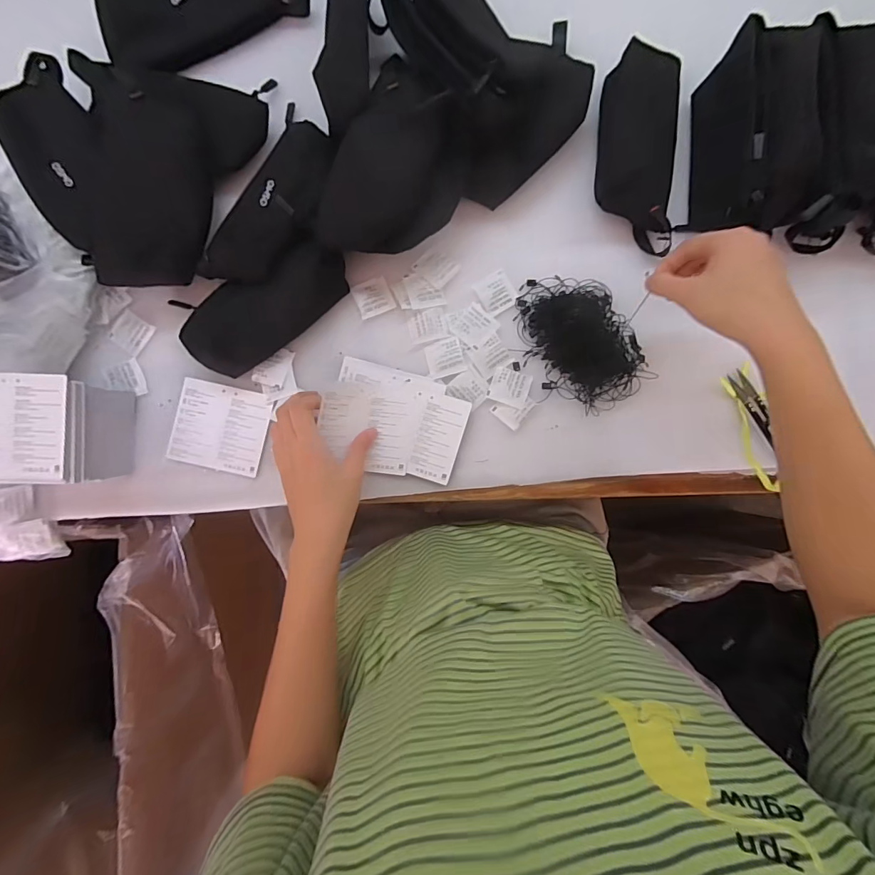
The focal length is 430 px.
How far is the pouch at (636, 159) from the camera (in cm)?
45.8
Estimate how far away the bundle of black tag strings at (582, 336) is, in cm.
45.1
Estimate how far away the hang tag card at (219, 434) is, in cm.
46.0
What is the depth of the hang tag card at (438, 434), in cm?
45.0
